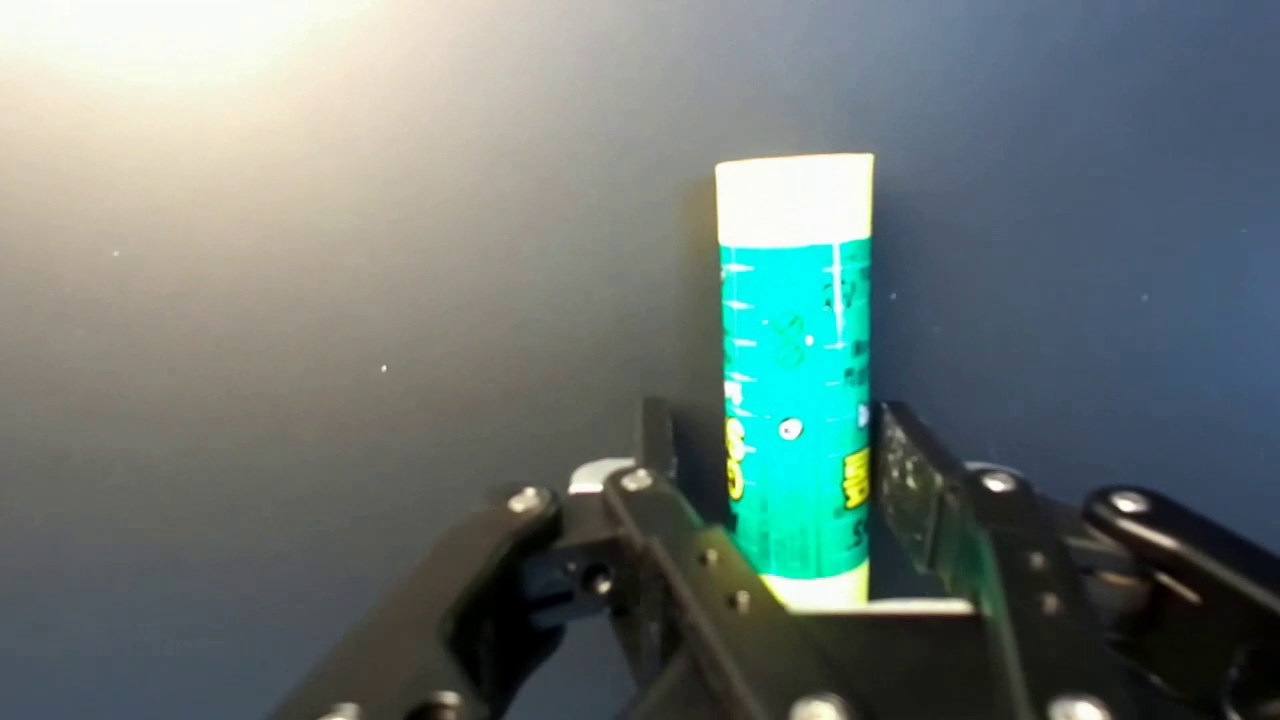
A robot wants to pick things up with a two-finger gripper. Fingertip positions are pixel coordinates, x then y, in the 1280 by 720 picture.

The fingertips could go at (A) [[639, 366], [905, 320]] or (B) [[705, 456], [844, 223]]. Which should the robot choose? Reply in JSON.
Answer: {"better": "A", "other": "too_narrow"}

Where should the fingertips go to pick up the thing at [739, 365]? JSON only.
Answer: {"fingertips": [[669, 370], [882, 357]]}

